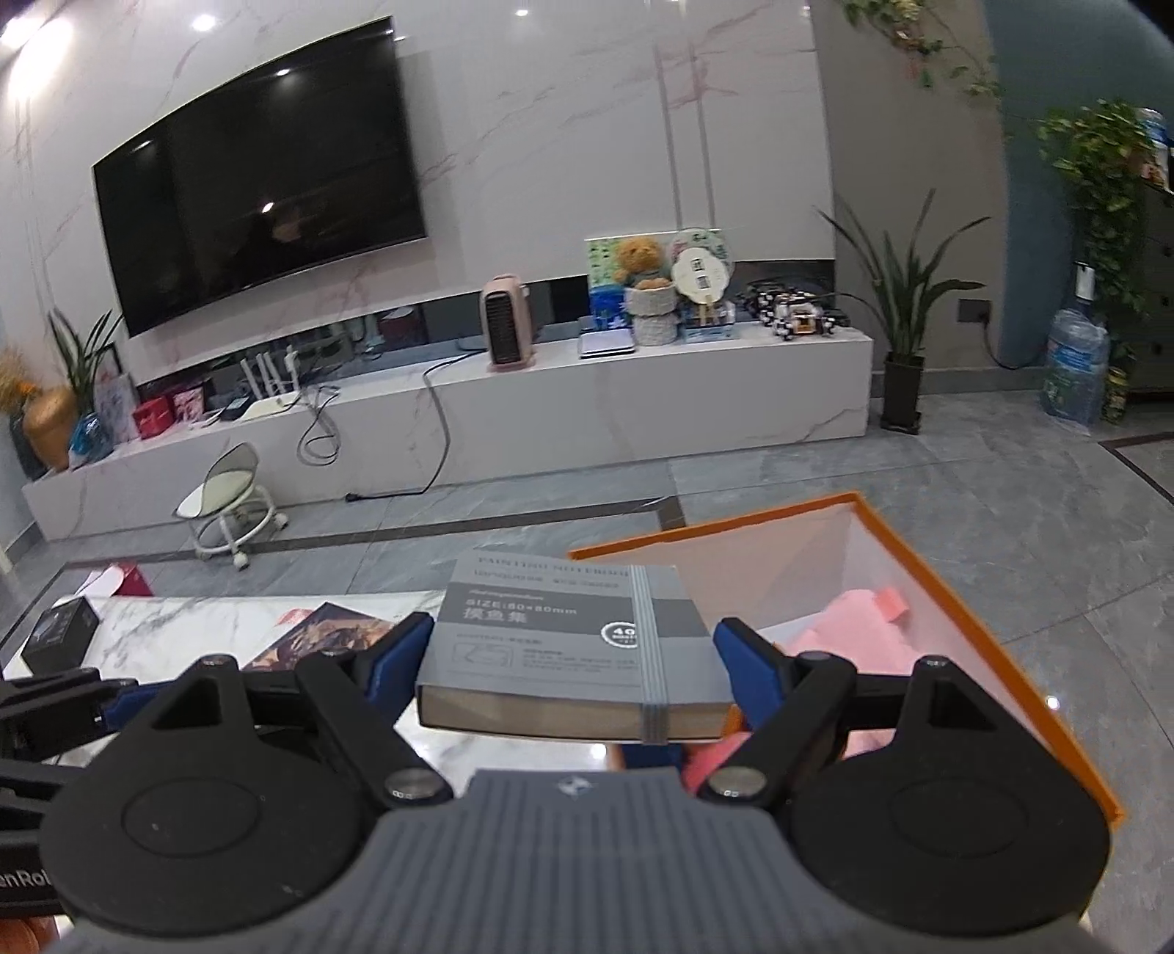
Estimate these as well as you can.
Q1. Ignore everything else; how wide is the grey notebook located at (x=566, y=646)?
[a] 0.072 m
[b] 0.046 m
[c] 0.019 m
[d] 0.030 m
A1. [a] 0.072 m

Q2. What's the camera depth reading for the orange-rimmed container located at (x=949, y=631)?
[a] 0.260 m
[b] 0.102 m
[c] 0.416 m
[d] 0.163 m
A2. [a] 0.260 m

Q3. dist the pink cloth located at (x=844, y=632) to the marble table located at (x=184, y=624)?
[a] 6.755 m
[b] 1.426 m
[c] 0.655 m
[d] 3.103 m
A3. [c] 0.655 m

